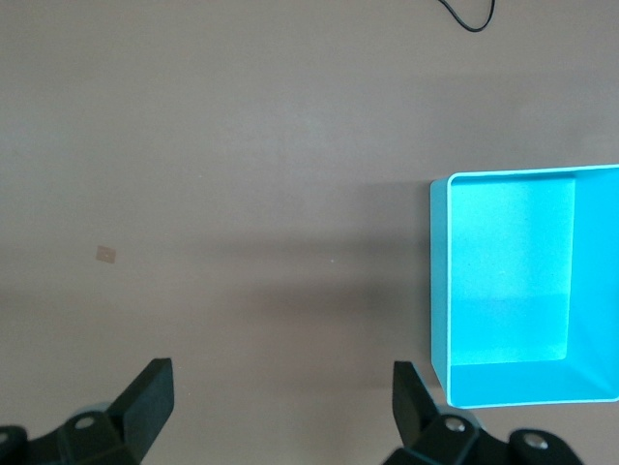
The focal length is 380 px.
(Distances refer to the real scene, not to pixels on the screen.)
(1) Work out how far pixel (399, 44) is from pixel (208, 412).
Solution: ~65 cm
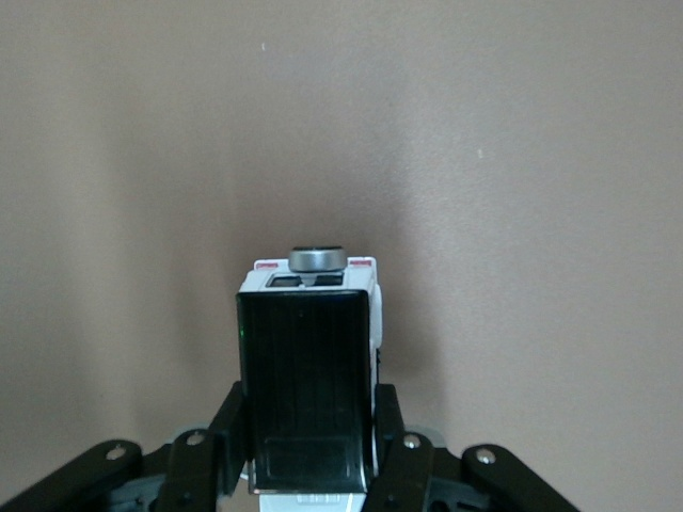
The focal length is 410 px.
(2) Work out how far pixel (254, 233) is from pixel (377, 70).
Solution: ~9 cm
